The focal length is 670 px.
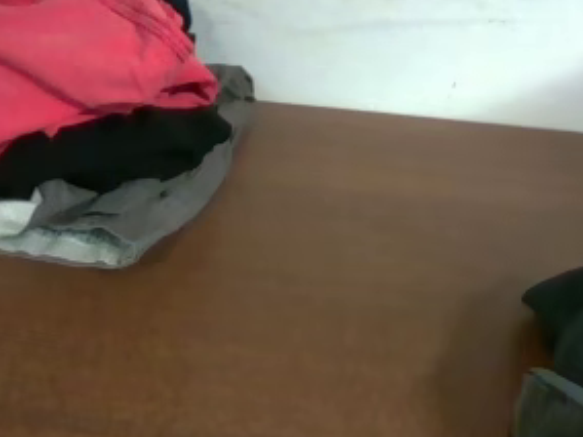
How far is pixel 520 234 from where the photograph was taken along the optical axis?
0.483 metres

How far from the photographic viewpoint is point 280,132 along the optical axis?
578 mm

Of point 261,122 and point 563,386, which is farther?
point 261,122

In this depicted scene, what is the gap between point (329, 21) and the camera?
0.591m

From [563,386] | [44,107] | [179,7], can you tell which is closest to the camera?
[563,386]

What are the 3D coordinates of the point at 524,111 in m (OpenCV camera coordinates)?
(0.208, -0.098, 0.635)

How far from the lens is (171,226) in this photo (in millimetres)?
424

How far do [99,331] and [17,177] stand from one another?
107mm

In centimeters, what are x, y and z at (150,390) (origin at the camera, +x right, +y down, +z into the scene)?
(-6.8, 8.3, 32.0)

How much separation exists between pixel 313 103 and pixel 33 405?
1.342 ft

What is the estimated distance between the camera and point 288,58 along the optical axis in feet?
2.002

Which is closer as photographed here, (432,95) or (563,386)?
(563,386)

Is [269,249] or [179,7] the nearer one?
[269,249]

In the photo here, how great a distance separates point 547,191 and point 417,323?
8.22 inches

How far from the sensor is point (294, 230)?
1.488 ft

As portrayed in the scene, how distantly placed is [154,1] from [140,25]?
4.9 cm

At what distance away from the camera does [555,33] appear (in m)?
0.596

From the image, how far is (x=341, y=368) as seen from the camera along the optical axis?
0.353 meters

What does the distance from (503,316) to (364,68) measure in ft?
0.950

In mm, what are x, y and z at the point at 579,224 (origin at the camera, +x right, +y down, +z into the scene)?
(200, 3, 503)

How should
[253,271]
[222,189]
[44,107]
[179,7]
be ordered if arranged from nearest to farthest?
[44,107], [253,271], [222,189], [179,7]

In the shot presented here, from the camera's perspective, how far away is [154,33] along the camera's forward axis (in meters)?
0.406

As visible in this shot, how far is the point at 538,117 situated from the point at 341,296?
336 mm
